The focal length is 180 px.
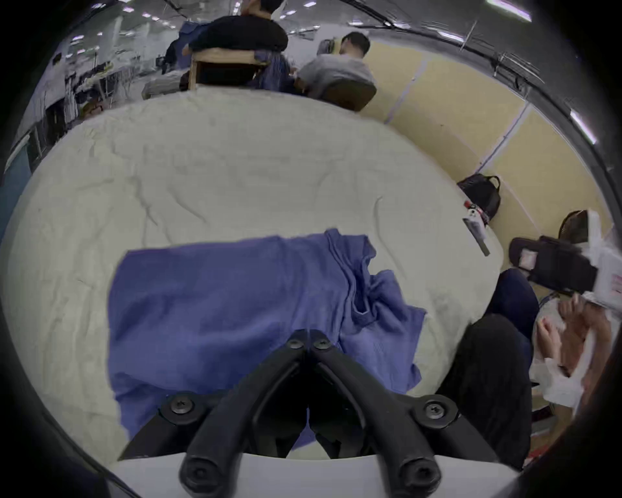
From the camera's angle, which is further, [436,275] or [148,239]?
[436,275]

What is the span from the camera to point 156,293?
4.79 inches

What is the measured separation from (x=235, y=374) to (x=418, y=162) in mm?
896

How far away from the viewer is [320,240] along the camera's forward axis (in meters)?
0.193

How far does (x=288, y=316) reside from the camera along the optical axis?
142mm

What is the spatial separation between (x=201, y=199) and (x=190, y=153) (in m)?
0.133

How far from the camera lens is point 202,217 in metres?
0.195

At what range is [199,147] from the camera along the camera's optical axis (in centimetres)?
26.6

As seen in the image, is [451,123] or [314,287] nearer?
[314,287]

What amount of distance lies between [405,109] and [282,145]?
1.664 meters

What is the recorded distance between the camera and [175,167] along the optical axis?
223 millimetres

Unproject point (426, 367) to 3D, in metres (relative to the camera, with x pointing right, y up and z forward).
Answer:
(0.147, -0.150, 0.174)

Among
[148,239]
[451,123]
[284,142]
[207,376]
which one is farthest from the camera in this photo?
[451,123]

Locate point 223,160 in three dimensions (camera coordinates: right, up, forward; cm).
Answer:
(-14.8, 15.0, 26.3)

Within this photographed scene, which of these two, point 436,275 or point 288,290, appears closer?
point 288,290

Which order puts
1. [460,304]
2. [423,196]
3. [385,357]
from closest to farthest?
[385,357], [460,304], [423,196]

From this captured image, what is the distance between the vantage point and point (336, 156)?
0.388 meters

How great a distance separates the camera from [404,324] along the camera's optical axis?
147 mm

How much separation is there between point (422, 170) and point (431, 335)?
66.5cm

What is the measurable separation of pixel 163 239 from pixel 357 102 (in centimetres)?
143.8

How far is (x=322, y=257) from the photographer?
180mm

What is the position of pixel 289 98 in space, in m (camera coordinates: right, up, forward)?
(-0.100, 0.704, 0.661)

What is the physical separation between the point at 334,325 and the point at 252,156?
0.981 ft
